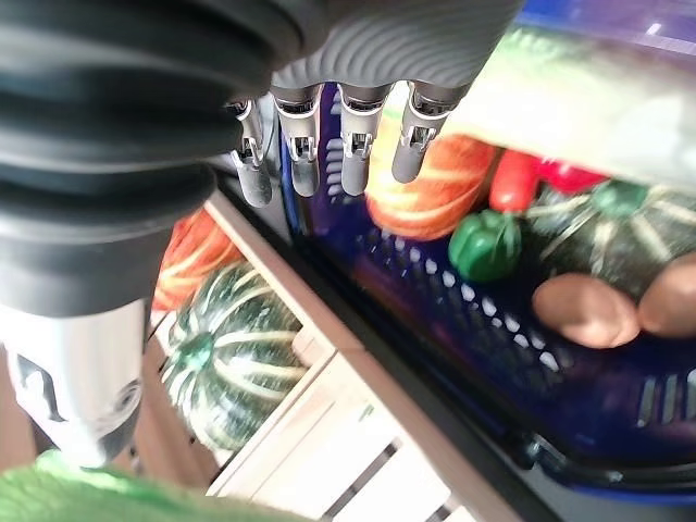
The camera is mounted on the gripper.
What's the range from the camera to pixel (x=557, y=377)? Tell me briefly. 35.2 centimetres.
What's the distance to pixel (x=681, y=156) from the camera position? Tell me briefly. Roughly 20.4 centimetres from the viewpoint.
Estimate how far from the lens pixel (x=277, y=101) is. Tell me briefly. About 12.3 centimetres from the camera.
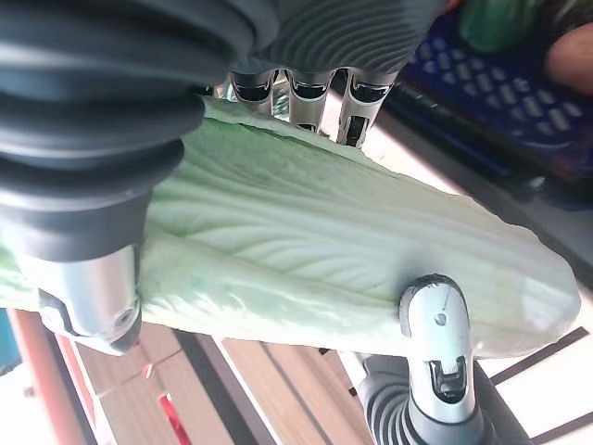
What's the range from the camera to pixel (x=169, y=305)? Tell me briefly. 9.4 centimetres.
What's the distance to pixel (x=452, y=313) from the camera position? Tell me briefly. Roughly 10.8 centimetres from the viewpoint.
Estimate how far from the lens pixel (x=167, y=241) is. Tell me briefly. About 9.0 centimetres from the camera.
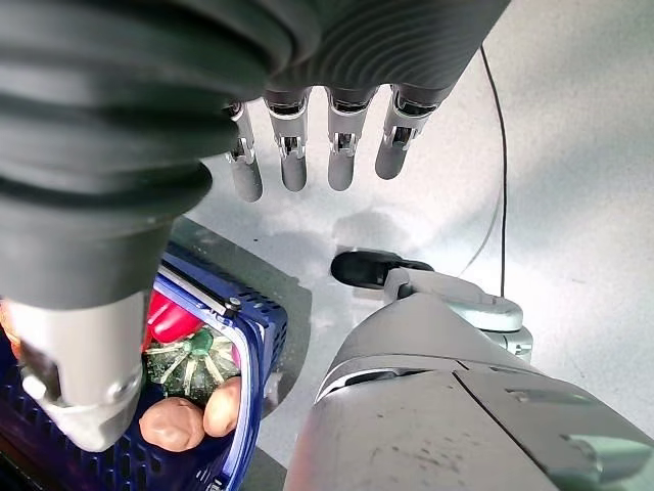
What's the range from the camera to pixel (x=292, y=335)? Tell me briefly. 64.6 centimetres.
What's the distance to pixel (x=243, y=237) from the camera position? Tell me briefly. Roughly 64.0 centimetres from the viewpoint.
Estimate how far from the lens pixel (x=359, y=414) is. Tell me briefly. About 13.6 centimetres from the camera.
